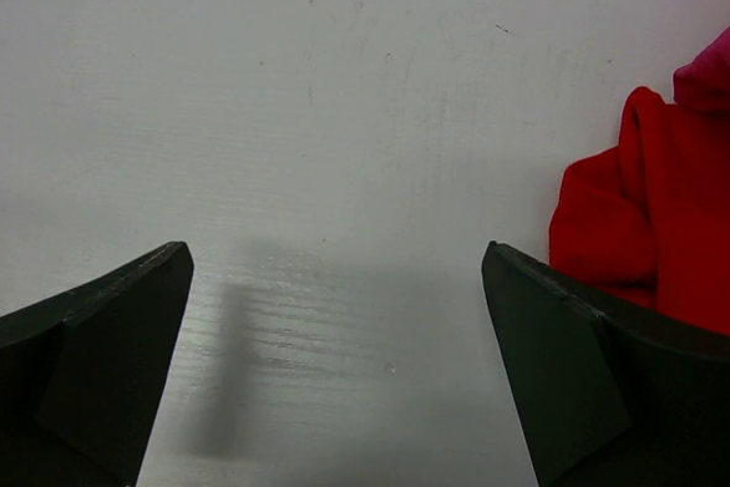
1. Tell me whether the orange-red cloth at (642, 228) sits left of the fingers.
No
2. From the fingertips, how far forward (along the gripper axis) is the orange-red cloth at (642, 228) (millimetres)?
12 millimetres
